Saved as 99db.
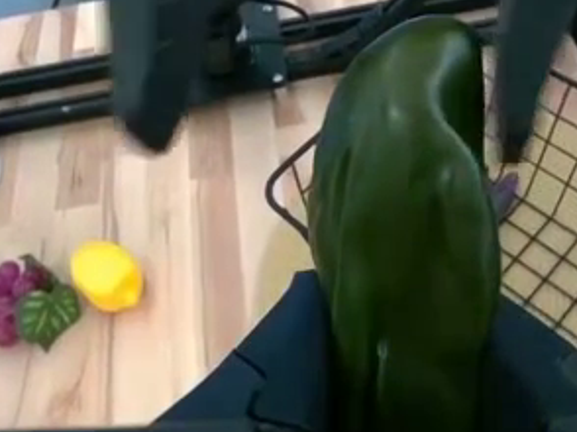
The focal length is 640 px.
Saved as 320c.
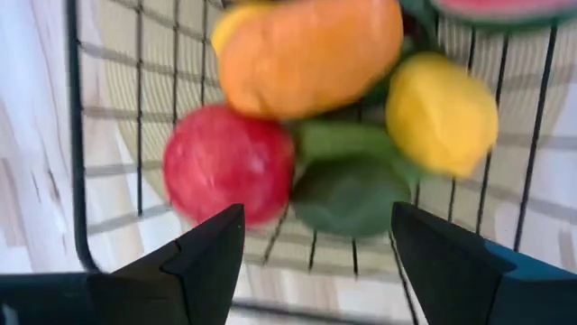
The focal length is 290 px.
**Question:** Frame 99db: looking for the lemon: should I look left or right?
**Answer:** left

